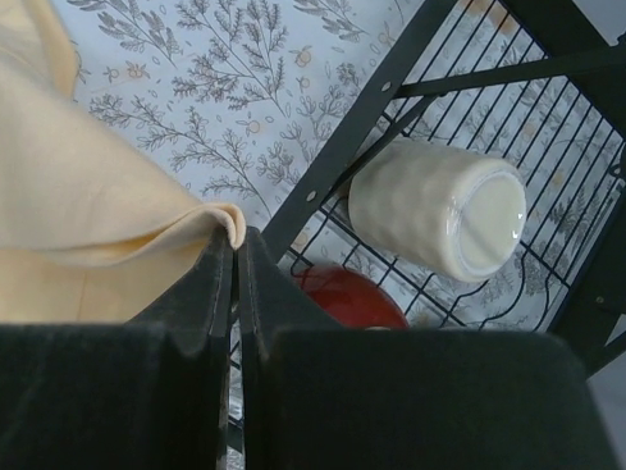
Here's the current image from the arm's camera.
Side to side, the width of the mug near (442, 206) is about 78mm.
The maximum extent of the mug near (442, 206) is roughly 114mm.
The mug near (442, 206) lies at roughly 302mm from the camera.
